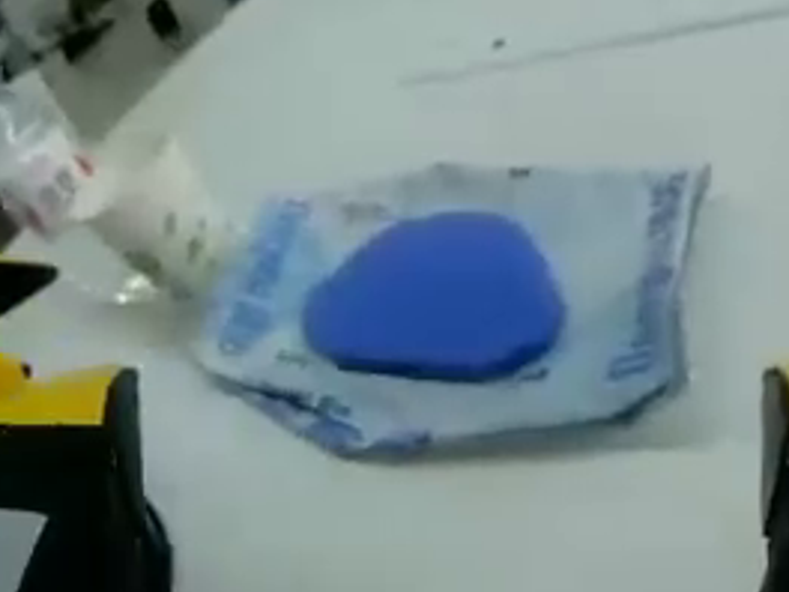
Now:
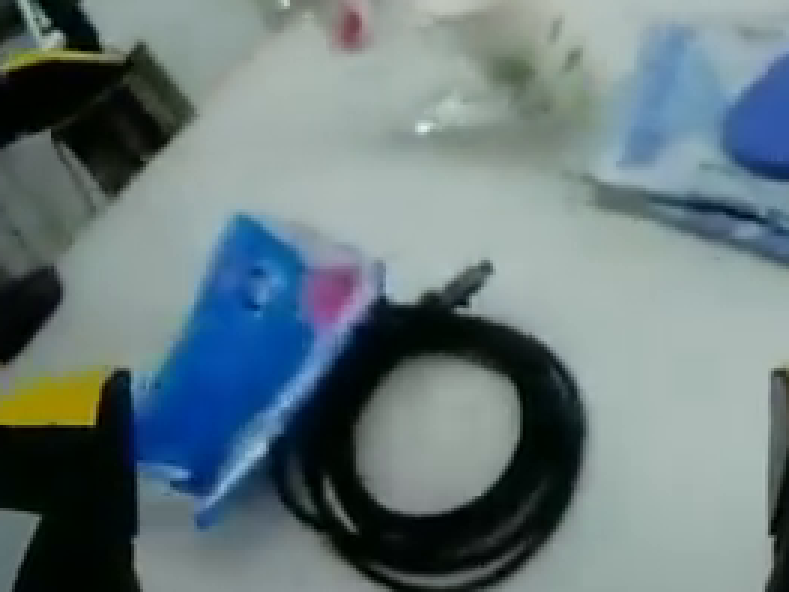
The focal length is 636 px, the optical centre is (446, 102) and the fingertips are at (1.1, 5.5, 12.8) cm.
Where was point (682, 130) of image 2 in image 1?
[280, 314]
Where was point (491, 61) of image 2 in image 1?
[126, 253]
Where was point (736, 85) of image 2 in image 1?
[330, 268]
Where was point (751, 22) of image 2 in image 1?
[352, 198]
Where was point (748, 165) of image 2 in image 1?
[323, 354]
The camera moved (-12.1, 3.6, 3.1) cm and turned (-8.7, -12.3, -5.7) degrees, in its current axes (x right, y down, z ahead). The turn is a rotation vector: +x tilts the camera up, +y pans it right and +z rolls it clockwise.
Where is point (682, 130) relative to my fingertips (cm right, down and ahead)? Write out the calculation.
Same point in image 1: (280, 314)
Lens distortion: too large to triangulate
Depth ~ 25.3 cm
Right of the camera ~ 9.9 cm
Down from the camera ~ 1.2 cm
From the fingertips = (right, down, depth) - fingertips = (9.9, 1.2, 25.3) - (1.1, 5.5, 12.8) = (8.8, -4.3, 12.5) cm
Would closing now pinch that exact spot? no
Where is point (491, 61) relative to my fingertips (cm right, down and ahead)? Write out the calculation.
Same point in image 1: (126, 253)
Lens distortion: too large to triangulate
Depth ~ 28.8 cm
Right of the camera = (x - centre x) * depth / focal length = (491 - 446) * 28.8 / 636 = 2.0 cm
Down from the camera = (y - centre y) * depth / focal length = (61 - 102) * 28.8 / 636 = -1.9 cm
From the fingertips = (right, down, depth) - fingertips = (2.0, -1.9, 28.8) - (1.1, 5.5, 12.8) = (0.9, -7.4, 16.0) cm
Would closing now pinch that exact spot? no
